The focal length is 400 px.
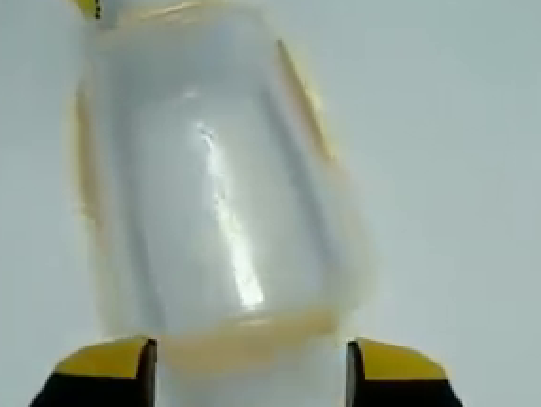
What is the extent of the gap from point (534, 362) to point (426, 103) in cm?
19.5

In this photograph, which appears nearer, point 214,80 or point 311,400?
point 311,400

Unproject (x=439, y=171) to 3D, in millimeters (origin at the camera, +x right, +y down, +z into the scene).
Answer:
(112, -18, 246)

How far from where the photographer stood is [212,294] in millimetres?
214

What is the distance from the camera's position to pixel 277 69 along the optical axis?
27.3 cm

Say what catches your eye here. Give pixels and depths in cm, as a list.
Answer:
- container (209, 184): 23.9 cm

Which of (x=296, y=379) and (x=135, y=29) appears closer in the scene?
(x=296, y=379)

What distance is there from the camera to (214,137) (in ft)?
0.82

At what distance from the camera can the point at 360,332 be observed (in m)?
0.21

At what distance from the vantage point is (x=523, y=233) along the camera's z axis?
0.753ft

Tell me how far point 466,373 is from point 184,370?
6.23 inches

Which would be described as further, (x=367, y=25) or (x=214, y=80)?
(x=367, y=25)

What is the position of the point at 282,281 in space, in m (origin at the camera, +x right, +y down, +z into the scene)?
(0.007, 0.043, 0.218)

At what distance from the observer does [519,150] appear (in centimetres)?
25.3

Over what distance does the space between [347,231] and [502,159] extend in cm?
13.1

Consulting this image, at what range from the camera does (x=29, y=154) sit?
243mm

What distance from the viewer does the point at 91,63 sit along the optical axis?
27.4 centimetres

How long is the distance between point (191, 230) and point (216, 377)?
0.09 m
